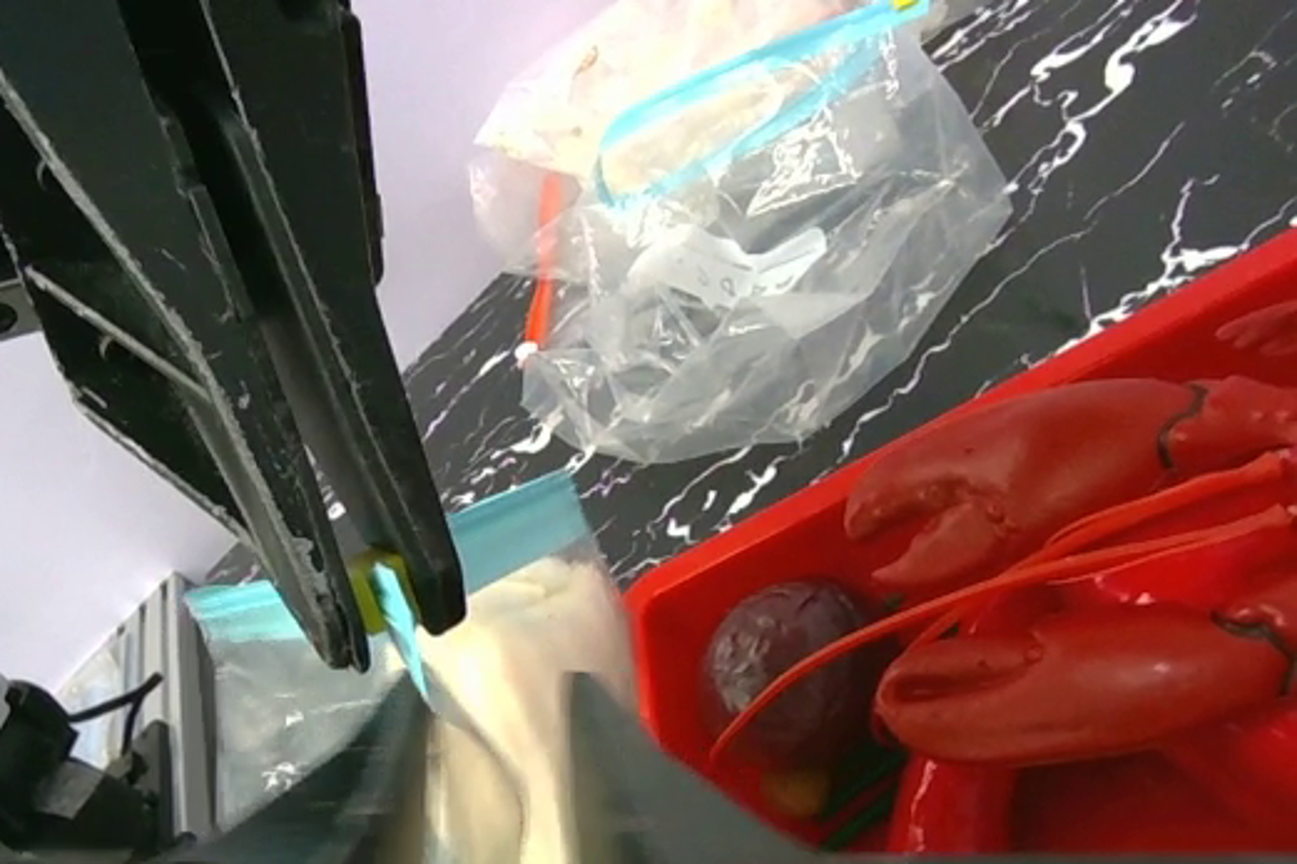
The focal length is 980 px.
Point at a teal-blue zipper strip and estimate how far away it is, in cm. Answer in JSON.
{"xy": [875, 18], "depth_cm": 42.3}
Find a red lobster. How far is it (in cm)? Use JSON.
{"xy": [1101, 554], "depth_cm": 21.4}
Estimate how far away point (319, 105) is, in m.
0.120
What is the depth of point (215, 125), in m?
0.120
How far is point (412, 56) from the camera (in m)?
0.732
